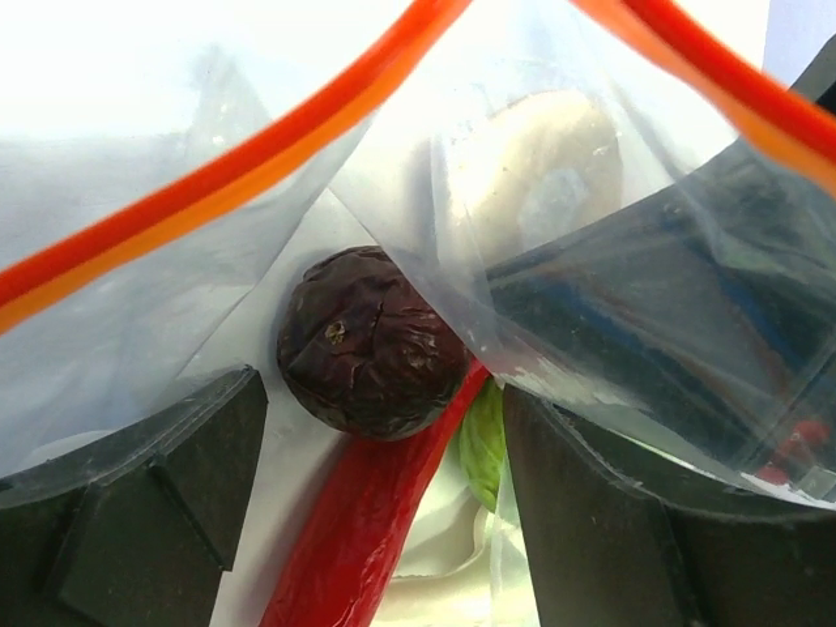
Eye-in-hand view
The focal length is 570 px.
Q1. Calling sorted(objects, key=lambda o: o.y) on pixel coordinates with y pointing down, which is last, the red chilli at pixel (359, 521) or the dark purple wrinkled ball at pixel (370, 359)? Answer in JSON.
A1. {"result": "the red chilli"}

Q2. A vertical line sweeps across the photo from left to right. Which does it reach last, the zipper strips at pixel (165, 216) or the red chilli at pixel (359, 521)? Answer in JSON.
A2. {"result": "the red chilli"}

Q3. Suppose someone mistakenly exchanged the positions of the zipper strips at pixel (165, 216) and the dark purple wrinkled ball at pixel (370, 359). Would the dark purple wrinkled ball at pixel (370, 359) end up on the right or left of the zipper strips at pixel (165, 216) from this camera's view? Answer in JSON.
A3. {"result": "left"}

